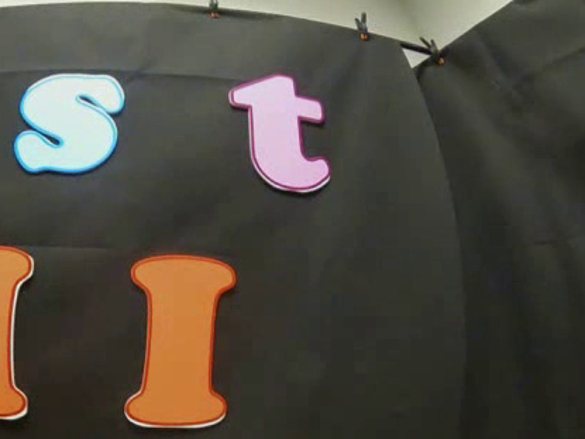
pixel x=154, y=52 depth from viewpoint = 863 millimeters.
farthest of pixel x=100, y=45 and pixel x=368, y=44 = Pixel x=368, y=44.
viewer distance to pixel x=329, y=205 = 860 millimeters.
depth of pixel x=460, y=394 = 822 millimeters.
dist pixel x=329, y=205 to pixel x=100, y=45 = 588 millimeters.
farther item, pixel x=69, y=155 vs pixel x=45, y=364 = Pixel x=69, y=155.
